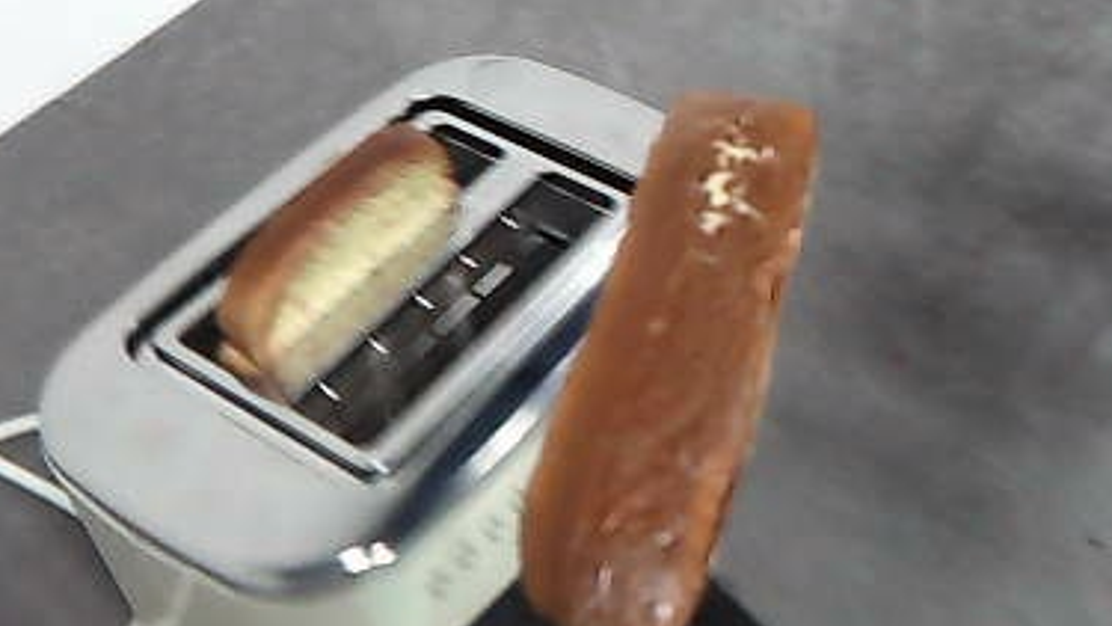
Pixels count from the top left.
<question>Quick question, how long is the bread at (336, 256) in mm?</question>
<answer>104</answer>
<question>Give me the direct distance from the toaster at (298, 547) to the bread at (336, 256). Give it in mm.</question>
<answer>101</answer>
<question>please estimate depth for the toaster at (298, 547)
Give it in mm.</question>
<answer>406</answer>
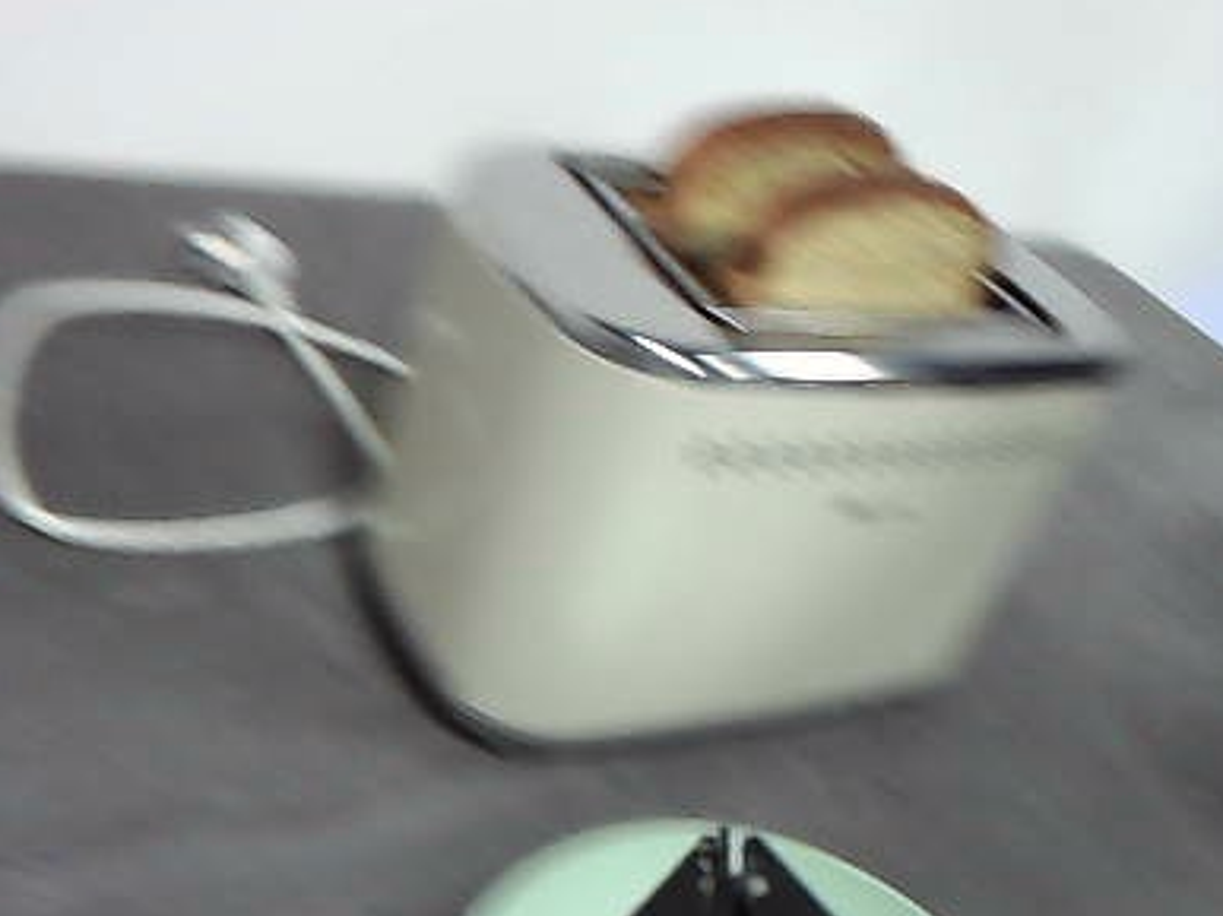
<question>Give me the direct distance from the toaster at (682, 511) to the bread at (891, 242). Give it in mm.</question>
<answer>112</answer>
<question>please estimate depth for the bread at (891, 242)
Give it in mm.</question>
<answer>467</answer>
